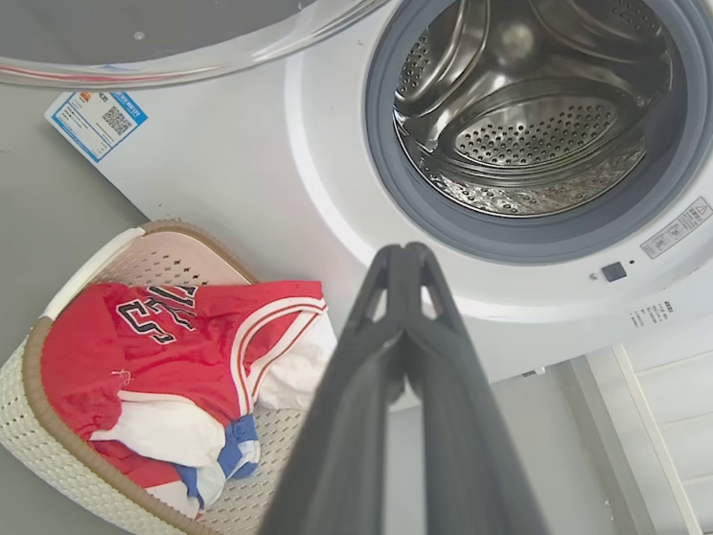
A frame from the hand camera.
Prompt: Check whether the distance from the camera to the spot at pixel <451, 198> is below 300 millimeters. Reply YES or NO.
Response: NO

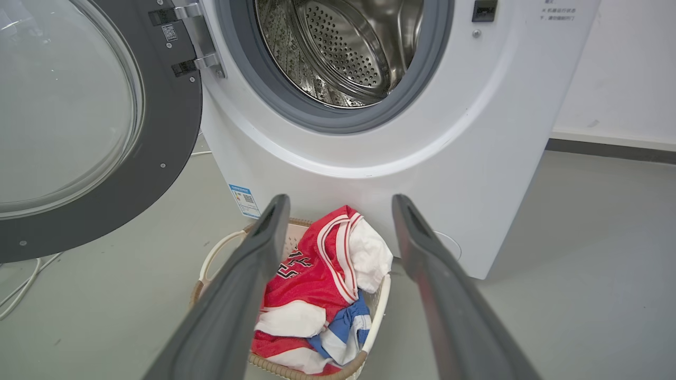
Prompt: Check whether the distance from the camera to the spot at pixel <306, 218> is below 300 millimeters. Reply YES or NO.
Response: NO

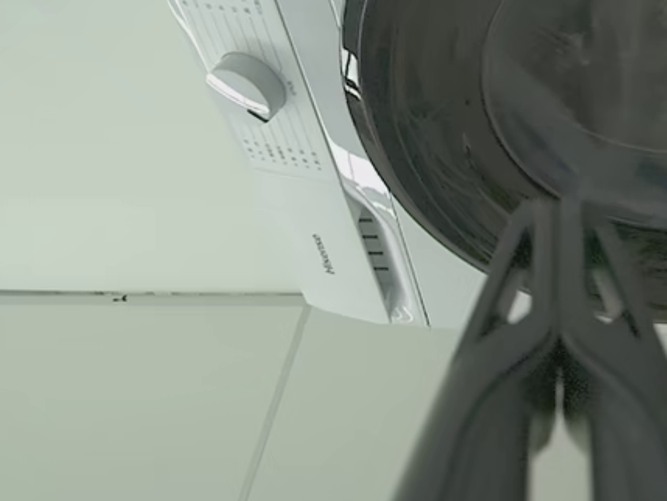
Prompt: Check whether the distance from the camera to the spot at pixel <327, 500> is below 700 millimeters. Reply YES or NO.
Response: NO

